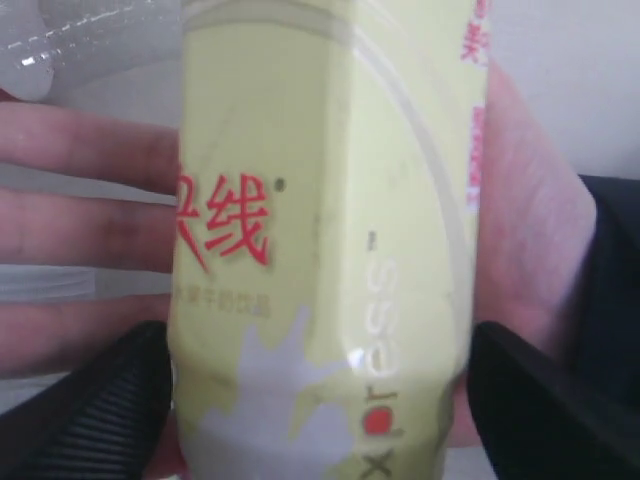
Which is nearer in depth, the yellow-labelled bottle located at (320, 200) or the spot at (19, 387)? The yellow-labelled bottle located at (320, 200).
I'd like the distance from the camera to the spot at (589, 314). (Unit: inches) Approximately 4.8 in.
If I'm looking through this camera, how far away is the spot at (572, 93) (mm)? Approximately 212 mm.
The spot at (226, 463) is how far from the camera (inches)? Approximately 3.4 in.
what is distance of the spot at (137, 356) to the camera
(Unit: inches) Approximately 3.9 in.
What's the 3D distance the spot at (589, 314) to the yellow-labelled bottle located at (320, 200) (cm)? Approximately 8.5 cm.
